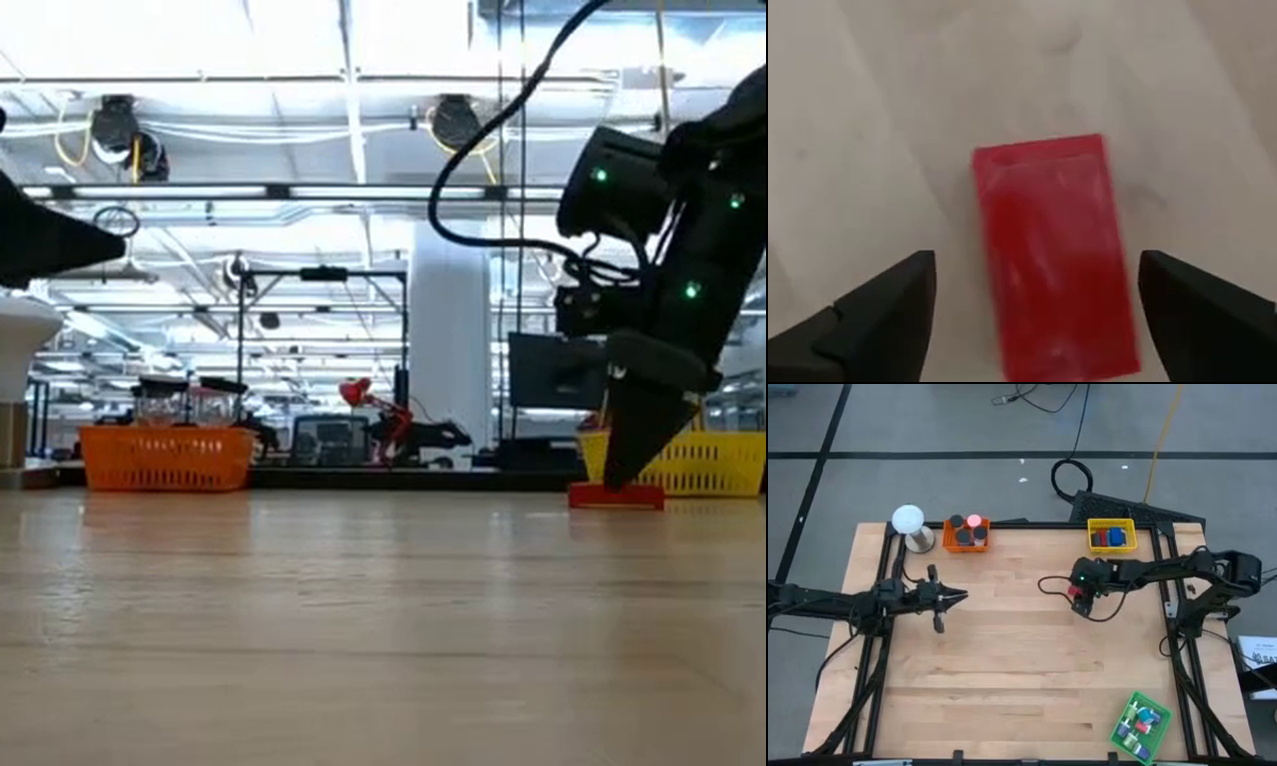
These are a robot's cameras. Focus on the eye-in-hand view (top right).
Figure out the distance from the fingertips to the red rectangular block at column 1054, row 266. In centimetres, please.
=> 0.4 centimetres
